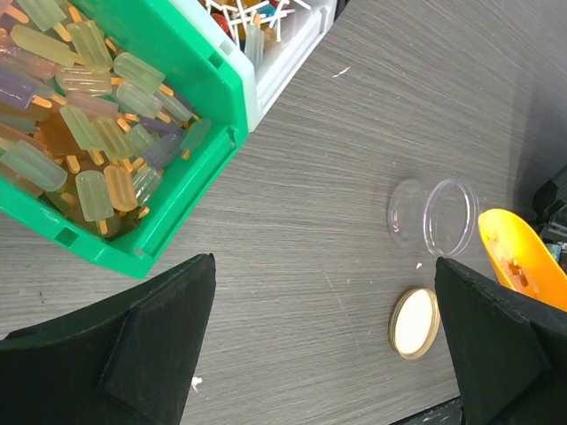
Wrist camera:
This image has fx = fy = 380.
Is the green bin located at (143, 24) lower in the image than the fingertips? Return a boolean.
False

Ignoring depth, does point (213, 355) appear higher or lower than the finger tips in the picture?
Lower

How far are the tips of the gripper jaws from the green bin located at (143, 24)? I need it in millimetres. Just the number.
153

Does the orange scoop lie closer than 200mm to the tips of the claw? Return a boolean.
False

